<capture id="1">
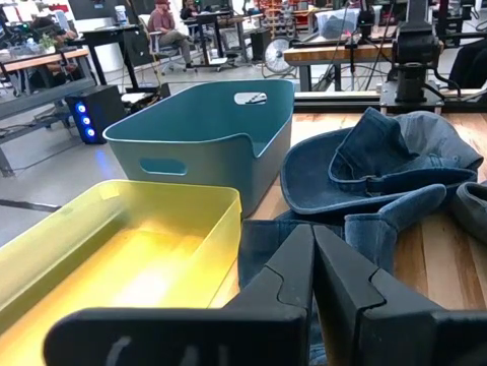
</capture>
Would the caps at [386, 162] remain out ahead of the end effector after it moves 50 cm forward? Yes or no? no
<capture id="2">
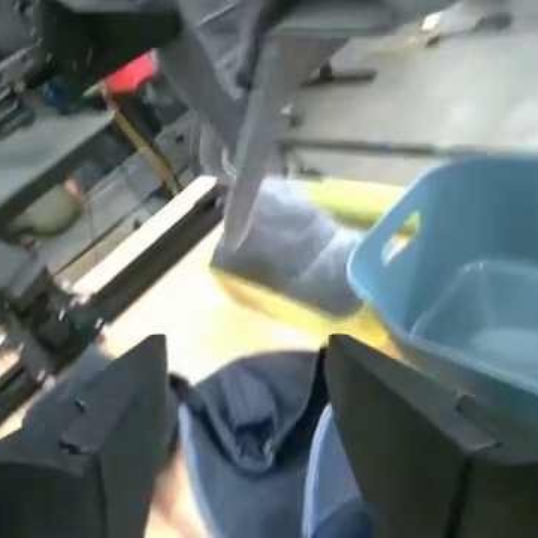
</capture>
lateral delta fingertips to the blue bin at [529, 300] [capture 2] 27.8 cm right
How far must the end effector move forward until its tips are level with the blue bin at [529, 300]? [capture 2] 30.3 cm
